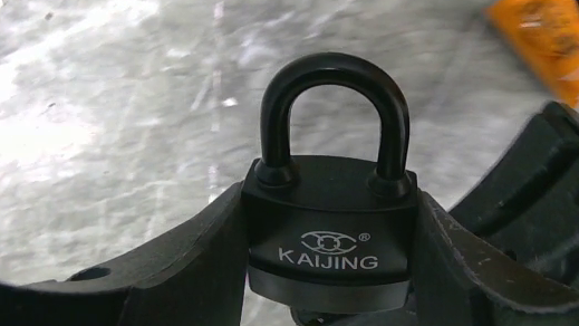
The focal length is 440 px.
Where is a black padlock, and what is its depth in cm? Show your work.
Location: (331, 219)
Edges: (243, 183), (416, 183)
Apparent size = 416 - 243 = 173 px
True size ≈ 5.3 cm
Distance = focal length × true size / apparent size = 440 × 5.3 / 173 = 13.5 cm
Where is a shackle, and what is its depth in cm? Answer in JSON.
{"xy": [351, 72], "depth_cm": 11.2}
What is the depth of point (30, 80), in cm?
23.8
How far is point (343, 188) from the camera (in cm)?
13.2
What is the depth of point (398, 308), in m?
0.159
